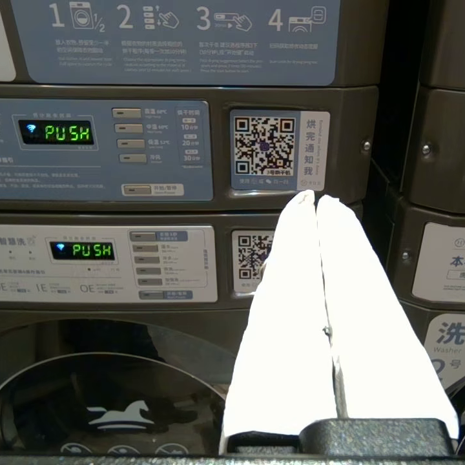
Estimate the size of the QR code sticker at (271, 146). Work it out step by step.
True size ≈ 6.2 cm
Edges: (234, 145), (294, 147)
Apparent size = √((294 - 234)² + (147 - 145)²) = 60 px
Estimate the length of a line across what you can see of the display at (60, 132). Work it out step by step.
True size ≈ 7.0 cm
Edges: (20, 132), (92, 132)
Apparent size = 92 - 20 = 72 px
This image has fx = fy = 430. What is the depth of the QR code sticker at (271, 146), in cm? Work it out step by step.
Distance from the camera = focal length · true size / apparent size = 430 · 6.2 / 60 = 44.4 cm
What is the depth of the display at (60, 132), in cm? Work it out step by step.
Distance from the camera = focal length · true size / apparent size = 430 · 7.0 / 72 = 41.8 cm
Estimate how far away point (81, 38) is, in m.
0.377
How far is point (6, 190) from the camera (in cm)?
44.4
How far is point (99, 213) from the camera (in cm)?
46.2
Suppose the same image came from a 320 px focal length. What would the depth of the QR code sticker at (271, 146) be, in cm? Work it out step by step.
Distance from the camera = focal length · true size / apparent size = 320 · 6.2 / 60 = 33.1 cm
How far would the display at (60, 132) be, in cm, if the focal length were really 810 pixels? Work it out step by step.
Distance from the camera = focal length · true size / apparent size = 810 · 7.0 / 72 = 78.8 cm
